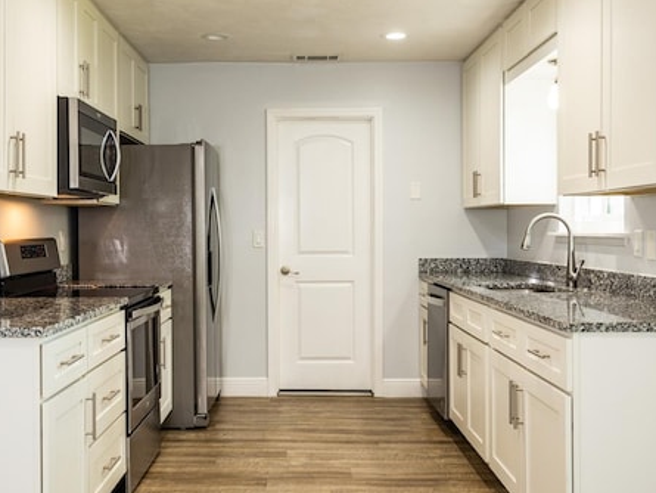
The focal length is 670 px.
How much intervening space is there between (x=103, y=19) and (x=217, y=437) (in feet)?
7.96

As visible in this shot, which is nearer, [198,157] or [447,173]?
[198,157]

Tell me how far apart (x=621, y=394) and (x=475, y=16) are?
2335mm

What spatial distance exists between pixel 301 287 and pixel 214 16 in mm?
2038

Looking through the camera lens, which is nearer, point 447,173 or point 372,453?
point 372,453

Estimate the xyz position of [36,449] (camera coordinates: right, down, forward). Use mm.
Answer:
(-916, 636, 2074)

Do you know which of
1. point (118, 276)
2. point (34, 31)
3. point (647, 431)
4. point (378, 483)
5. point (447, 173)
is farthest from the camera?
point (447, 173)

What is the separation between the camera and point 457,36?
413 cm

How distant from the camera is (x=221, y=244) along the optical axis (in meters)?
4.35

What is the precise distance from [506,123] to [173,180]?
1.97m

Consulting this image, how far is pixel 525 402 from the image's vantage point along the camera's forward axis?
104 inches

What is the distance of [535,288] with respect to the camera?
3734 mm

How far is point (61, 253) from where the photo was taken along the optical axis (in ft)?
12.6

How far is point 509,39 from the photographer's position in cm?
374

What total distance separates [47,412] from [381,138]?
3.23m

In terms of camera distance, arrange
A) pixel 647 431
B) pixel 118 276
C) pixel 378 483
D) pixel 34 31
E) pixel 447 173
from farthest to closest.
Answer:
pixel 447 173 > pixel 118 276 > pixel 378 483 > pixel 34 31 > pixel 647 431

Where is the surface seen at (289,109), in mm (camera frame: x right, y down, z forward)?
(-275, -972, 4745)

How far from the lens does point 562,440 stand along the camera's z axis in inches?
89.4

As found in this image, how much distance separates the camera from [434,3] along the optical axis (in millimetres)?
3522

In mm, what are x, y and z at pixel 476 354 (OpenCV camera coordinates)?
(733, 534, 3379)

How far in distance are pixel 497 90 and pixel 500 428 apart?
6.53 ft

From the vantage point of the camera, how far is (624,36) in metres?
2.42

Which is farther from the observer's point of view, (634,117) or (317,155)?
(317,155)
